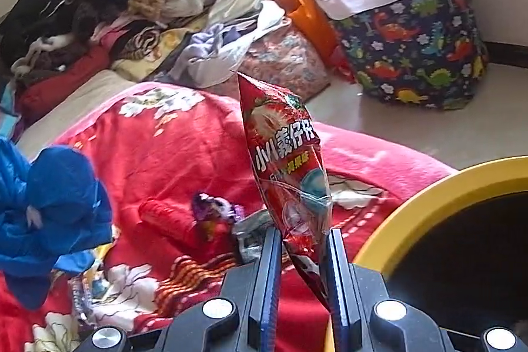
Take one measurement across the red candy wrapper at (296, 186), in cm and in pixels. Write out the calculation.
Physical size ≈ 2.4 cm
Opposite edges: (261, 194), (327, 180)
Size in pixels = √((327 - 261)² + (194 - 180)²) = 67 px
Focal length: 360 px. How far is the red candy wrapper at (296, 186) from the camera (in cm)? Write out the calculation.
Depth = focal length · physical size / size in pixels = 360 · 2.4 / 67 = 12.9 cm
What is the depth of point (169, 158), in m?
0.449
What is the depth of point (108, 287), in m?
0.308
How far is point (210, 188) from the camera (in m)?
0.388
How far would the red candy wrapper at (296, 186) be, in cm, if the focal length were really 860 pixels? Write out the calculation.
Depth = focal length · physical size / size in pixels = 860 · 2.4 / 67 = 30.8 cm
